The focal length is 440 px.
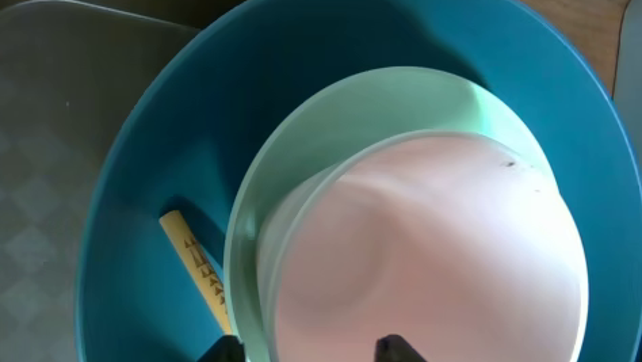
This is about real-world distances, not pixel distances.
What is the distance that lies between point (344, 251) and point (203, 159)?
0.060m

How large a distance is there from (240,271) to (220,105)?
0.053m

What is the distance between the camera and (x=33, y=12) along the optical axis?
147 millimetres

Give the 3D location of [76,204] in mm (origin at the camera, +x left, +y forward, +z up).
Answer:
(86, 151, -8)

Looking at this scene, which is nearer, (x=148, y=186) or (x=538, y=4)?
(x=148, y=186)

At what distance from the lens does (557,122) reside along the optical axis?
6.98 inches

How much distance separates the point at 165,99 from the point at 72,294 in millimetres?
86

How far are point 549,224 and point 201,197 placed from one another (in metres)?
0.108

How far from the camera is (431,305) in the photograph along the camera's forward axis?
14.5 cm

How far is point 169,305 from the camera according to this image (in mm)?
148

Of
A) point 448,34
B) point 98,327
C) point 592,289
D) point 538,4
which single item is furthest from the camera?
point 538,4

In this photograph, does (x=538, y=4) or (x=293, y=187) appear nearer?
(x=293, y=187)

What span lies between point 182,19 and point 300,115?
74mm

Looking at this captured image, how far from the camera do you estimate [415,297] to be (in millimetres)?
150

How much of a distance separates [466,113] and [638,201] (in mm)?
85

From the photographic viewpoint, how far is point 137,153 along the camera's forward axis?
11.5 centimetres

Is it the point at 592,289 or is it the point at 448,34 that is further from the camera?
the point at 592,289

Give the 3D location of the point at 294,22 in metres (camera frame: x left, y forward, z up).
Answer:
(0.008, 0.131, 0.046)

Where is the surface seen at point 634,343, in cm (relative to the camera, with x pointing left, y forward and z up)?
(-12.0, 16.8, -6.2)

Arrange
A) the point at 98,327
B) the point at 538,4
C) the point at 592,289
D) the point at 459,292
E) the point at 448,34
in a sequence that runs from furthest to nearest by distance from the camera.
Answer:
the point at 538,4
the point at 592,289
the point at 448,34
the point at 459,292
the point at 98,327

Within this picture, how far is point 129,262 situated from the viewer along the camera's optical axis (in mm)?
129

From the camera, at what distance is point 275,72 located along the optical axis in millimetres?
146

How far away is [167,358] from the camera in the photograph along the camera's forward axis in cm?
14.5
